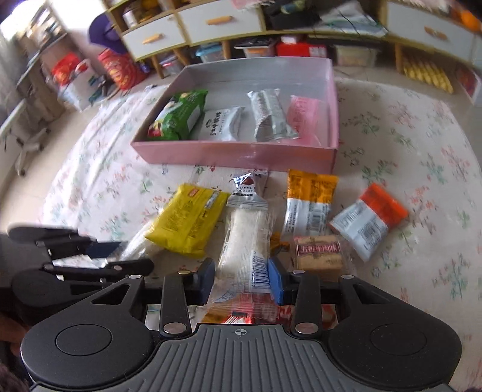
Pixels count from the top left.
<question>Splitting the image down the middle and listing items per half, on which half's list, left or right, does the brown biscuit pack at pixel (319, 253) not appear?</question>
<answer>left</answer>
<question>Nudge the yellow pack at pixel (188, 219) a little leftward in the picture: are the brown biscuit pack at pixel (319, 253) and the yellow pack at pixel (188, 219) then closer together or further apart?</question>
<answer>further apart</answer>
